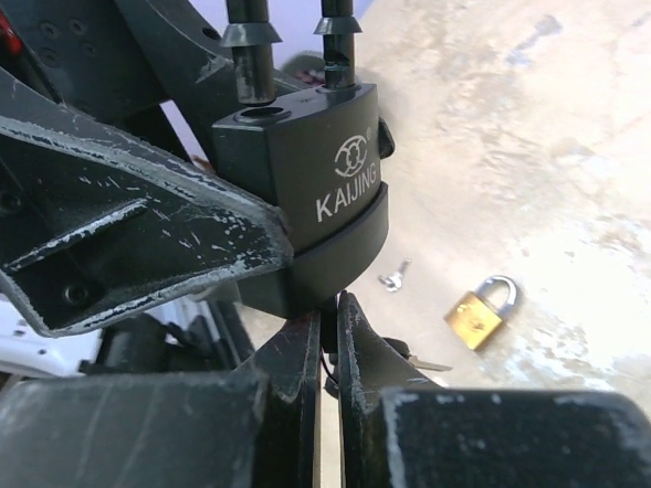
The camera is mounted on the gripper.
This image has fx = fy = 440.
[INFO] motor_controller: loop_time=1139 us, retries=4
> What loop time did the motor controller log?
The motor controller logged a loop time of 1139 us.
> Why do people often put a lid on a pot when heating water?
A lid keeps heat and steam in, so the water boils sooner.
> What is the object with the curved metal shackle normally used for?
It is normally used to lock things such as gates, lockers or boxes.
> Could you estimate how far point 380,85 is from the camera, in millimetres? Digits only.
563
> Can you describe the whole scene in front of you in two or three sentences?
My black gripper, marked with the word KAIJING, fills much of the left and bottom of the view. Beyond it is a pale, worn, stained surface with a brass-coloured padlock and some small keys lying on it.
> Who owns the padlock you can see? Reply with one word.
Unknown
